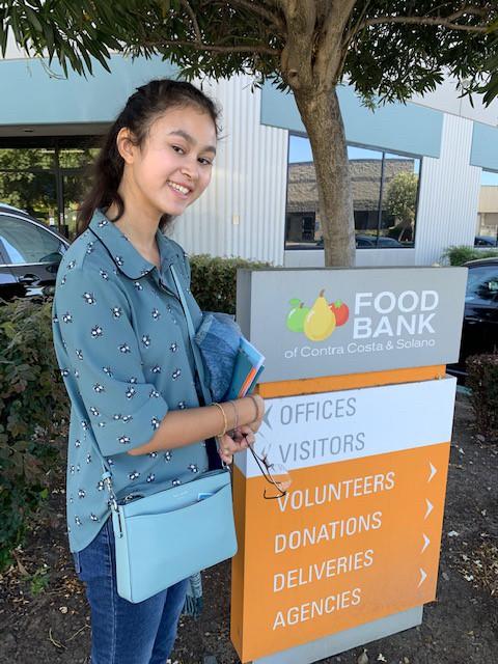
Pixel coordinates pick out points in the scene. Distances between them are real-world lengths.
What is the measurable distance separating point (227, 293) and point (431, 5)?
4400 mm

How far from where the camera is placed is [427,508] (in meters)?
2.17

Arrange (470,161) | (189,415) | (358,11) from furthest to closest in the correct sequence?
(470,161)
(358,11)
(189,415)

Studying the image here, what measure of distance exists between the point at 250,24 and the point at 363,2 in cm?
62

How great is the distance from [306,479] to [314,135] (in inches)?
64.4

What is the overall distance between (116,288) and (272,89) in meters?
9.85

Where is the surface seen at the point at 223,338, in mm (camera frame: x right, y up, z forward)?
(-65, -17, 1354)

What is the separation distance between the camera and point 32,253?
543 centimetres

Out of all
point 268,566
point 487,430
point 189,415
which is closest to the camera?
point 189,415

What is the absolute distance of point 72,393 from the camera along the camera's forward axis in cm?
124

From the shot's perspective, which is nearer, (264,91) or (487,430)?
(487,430)

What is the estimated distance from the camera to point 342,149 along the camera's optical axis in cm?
261

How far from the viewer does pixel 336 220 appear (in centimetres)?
268

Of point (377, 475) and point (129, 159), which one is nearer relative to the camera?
point (129, 159)

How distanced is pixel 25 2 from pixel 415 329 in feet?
6.16

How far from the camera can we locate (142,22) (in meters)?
2.73

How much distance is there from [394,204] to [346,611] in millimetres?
12072

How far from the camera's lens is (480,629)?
2.27 meters

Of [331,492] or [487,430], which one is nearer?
[331,492]

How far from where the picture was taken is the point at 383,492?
207 centimetres

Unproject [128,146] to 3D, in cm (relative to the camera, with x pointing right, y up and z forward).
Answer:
(-29, 44, 126)

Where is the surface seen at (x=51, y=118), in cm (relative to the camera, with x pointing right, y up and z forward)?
(-351, 379, 940)

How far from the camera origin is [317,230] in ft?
36.4
